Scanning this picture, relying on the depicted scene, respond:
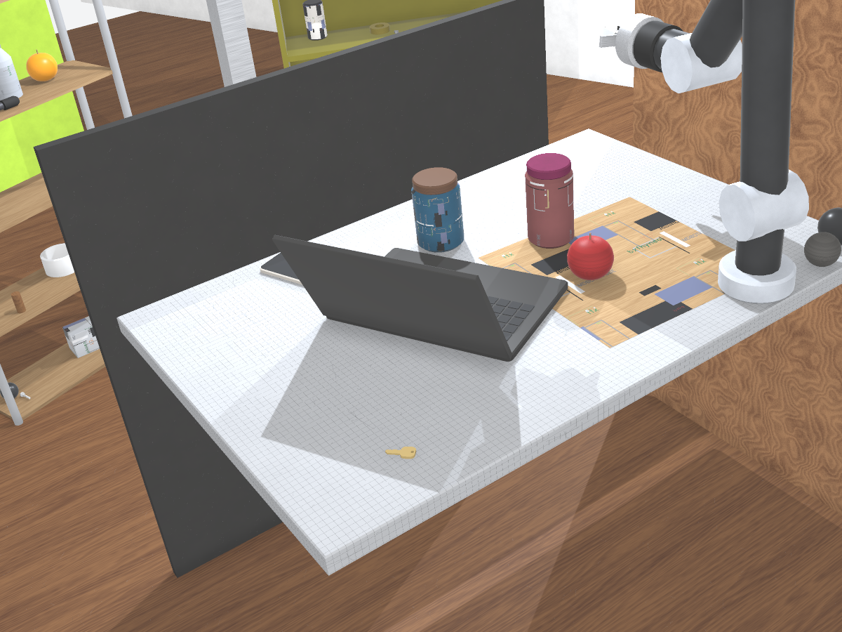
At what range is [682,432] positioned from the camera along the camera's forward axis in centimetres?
224.5

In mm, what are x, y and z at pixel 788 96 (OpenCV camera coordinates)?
(468, -279, 1300)

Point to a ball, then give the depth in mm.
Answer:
(822, 249), 1456 mm

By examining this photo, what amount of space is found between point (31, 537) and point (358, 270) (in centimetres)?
124.6

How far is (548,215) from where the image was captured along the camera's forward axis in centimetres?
156.9

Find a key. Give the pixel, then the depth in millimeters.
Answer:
(403,452), 1229 millimeters

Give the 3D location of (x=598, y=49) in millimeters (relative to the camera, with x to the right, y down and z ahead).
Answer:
(686, -1031, 3950)

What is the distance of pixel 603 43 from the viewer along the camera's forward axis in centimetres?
157.2

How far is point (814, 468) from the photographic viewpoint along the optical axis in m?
2.008

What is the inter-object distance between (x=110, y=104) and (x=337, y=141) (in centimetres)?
285.3

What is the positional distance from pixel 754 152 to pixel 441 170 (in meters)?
0.490

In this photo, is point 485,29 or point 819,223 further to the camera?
point 485,29

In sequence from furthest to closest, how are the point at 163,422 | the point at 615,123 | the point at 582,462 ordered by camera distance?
the point at 615,123 → the point at 582,462 → the point at 163,422

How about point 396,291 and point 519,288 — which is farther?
point 519,288

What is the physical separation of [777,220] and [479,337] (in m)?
0.428

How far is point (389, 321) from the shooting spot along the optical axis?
55.72 inches

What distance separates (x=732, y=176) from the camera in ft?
6.215

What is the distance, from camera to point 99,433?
2.445m

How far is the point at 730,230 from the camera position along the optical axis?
4.621 ft
